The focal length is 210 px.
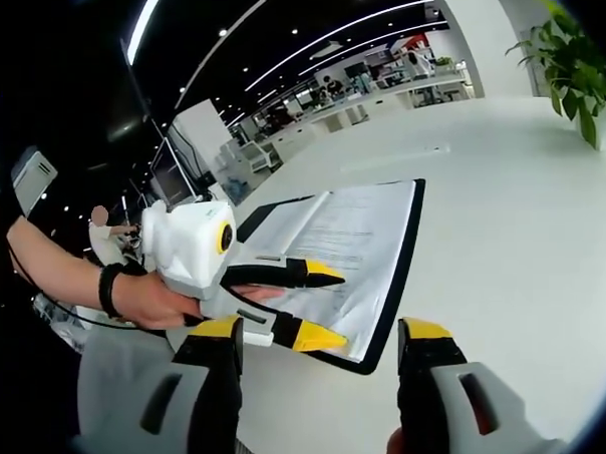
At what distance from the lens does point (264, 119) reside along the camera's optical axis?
4825 millimetres

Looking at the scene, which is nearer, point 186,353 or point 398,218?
point 186,353

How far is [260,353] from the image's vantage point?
0.712 feet

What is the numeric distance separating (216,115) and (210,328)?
210.69 inches

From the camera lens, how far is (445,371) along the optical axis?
0.141ft

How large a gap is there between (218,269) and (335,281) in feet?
0.420

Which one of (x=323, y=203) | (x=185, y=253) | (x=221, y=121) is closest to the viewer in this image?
(x=185, y=253)

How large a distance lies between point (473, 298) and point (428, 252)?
0.265ft

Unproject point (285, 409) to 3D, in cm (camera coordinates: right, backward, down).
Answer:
(-2.0, -14.5, 17.3)

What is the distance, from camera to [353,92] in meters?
4.525

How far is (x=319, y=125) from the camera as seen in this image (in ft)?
8.714

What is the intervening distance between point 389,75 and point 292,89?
2.549 metres

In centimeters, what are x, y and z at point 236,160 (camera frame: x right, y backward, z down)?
(-124.9, -367.6, -122.7)

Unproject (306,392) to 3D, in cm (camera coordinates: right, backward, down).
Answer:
(0.1, -15.3, 15.4)

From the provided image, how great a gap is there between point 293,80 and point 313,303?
599.9cm

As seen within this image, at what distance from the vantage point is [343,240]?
0.970ft

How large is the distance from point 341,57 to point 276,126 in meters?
2.641

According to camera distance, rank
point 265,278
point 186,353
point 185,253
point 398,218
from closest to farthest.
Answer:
point 186,353 < point 185,253 < point 265,278 < point 398,218

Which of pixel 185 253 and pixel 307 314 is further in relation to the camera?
pixel 307 314

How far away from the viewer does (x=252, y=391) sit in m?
0.175

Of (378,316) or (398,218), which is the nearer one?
(378,316)

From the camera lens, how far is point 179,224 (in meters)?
0.140

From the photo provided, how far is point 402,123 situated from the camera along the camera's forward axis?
657mm
